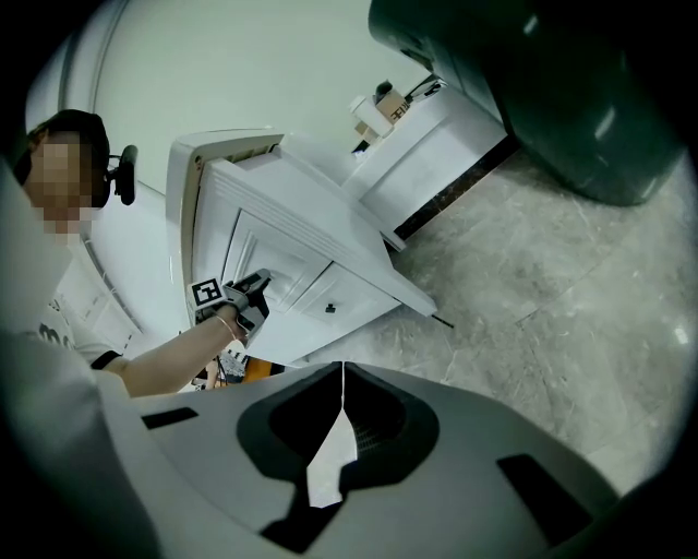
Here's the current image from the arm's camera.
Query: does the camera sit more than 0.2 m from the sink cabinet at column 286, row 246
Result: yes
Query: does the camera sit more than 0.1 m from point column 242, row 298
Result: yes
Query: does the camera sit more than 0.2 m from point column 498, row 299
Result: yes
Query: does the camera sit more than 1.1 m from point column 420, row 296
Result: no
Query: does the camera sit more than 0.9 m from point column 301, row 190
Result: no
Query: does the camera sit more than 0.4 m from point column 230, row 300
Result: no
